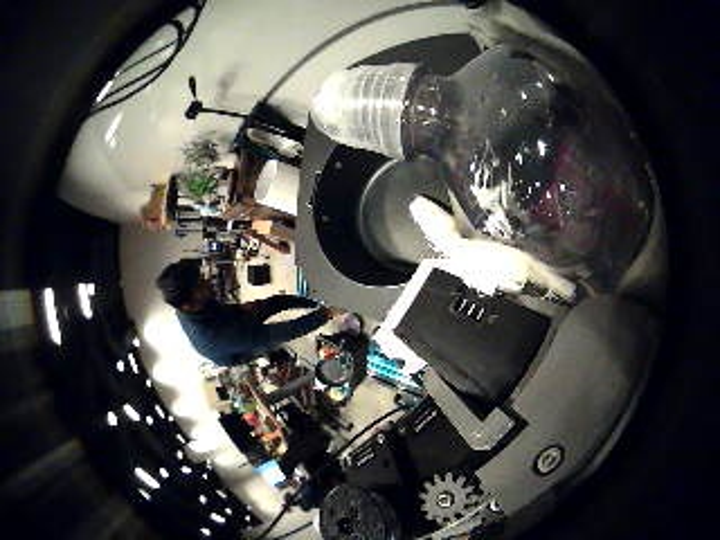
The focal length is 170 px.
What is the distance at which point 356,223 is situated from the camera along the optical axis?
356 millimetres

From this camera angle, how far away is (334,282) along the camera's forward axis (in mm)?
501

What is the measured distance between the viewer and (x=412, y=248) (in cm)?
28.8

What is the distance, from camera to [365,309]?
1.431ft

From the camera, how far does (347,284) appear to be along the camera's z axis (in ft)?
1.546

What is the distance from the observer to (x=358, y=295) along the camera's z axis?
17.73 inches

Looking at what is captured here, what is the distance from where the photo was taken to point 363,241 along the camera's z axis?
34.8 cm
